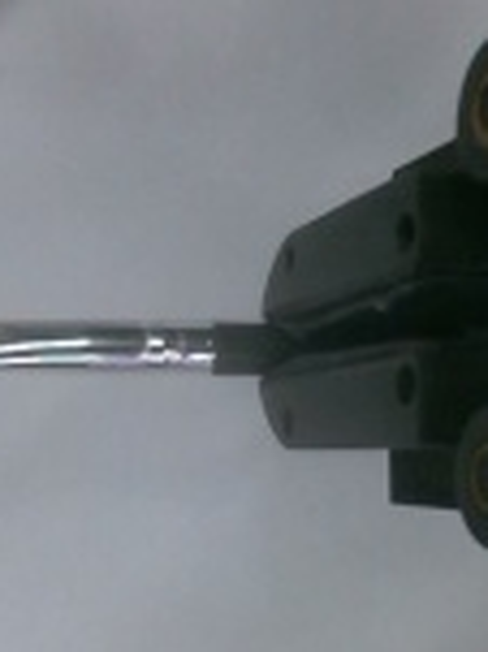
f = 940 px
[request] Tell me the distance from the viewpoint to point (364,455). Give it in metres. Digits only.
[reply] 0.146
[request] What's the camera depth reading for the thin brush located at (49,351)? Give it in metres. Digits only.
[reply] 0.147
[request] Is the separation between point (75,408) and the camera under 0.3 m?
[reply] yes
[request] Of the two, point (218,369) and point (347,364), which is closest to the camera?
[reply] point (347,364)
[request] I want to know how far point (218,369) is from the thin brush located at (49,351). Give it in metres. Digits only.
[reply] 0.026
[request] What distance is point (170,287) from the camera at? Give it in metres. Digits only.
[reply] 0.149
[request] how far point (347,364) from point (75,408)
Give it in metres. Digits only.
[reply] 0.072
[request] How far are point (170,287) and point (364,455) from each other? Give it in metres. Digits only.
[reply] 0.040
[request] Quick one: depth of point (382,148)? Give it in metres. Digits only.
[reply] 0.148
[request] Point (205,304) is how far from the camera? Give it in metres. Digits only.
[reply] 0.148
